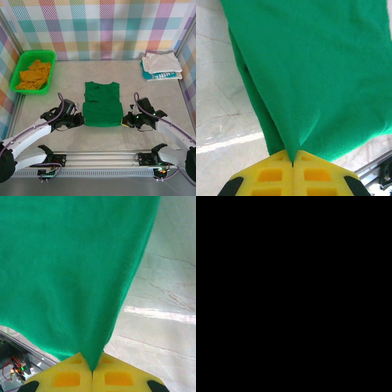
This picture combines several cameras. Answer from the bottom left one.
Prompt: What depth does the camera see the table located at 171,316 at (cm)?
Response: 14.4 cm

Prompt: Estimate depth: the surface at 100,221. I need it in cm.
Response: 14.9 cm

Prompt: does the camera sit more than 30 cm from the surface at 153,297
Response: No

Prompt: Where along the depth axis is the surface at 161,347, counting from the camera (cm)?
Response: 15.8 cm

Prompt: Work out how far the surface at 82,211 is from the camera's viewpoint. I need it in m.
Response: 0.158 m

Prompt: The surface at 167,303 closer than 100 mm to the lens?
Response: No

